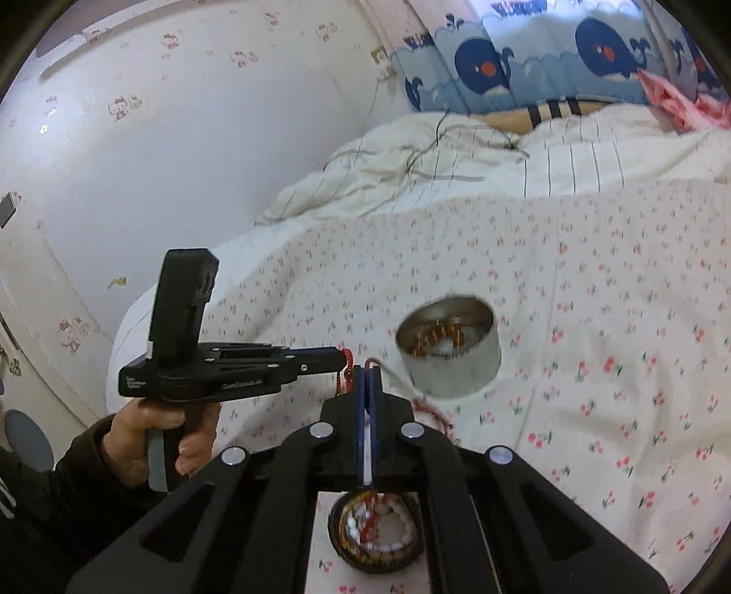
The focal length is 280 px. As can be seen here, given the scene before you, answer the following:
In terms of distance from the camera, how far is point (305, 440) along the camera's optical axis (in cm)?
7.4

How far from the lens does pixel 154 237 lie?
26.77 inches

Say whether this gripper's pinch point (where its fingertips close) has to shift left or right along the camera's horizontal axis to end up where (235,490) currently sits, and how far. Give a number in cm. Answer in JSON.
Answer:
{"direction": "left", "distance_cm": 3.3}

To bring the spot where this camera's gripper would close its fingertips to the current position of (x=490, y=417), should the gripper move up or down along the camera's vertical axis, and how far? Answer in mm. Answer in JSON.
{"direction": "down", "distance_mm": 52}

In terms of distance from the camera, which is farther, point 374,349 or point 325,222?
point 325,222

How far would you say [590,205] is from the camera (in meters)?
0.311

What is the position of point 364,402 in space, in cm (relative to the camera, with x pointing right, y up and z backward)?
(-0.1, -3.5, -9.9)

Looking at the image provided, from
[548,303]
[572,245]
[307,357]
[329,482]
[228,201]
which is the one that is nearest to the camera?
[329,482]

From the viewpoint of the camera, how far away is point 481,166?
639mm

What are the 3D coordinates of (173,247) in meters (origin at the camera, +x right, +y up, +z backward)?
(-0.615, 0.189, -0.726)

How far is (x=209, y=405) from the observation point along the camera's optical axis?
0.593 feet

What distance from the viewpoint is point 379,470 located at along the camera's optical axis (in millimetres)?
67

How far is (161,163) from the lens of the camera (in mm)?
644

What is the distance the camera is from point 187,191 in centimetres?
72.6

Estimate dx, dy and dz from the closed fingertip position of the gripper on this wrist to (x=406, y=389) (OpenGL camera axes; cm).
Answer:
(3.8, -4.6, -14.2)

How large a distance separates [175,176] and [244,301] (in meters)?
0.592

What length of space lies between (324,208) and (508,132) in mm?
653

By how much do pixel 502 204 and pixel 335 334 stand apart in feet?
1.281

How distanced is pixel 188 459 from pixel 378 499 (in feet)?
0.496

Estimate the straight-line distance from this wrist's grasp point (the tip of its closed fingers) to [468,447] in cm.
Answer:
12.1

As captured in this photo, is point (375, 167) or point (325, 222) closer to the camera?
point (325, 222)

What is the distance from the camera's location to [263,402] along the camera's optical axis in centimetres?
35.4

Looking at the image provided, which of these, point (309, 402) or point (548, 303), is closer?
point (548, 303)

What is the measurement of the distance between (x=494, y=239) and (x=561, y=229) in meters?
0.112

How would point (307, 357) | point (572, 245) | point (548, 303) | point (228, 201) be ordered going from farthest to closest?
point (228, 201)
point (572, 245)
point (548, 303)
point (307, 357)

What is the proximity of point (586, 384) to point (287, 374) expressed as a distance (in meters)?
0.228

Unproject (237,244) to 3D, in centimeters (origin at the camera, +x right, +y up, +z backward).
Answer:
(-34.7, 16.7, -68.6)
